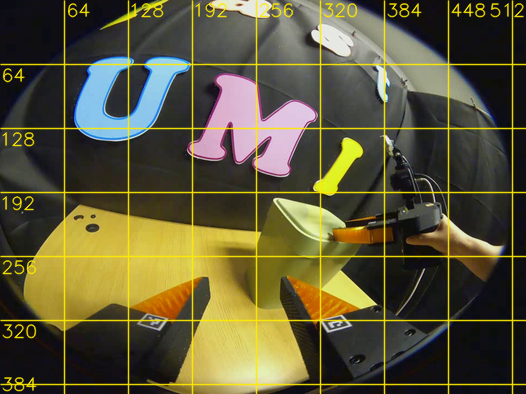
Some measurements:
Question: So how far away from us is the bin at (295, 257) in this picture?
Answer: 27.9 cm

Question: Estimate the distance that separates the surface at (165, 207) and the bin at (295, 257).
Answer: 45.3 cm

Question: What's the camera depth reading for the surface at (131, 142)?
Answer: 36.0 cm

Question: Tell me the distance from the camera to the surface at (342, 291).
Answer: 51.7 cm

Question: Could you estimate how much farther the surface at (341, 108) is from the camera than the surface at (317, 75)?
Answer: 10.7 cm

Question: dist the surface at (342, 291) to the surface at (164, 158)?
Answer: 78.7 cm

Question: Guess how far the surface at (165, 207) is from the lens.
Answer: 51.4 cm

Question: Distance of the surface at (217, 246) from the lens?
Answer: 56.0 cm

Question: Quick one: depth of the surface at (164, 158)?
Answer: 43.1 cm

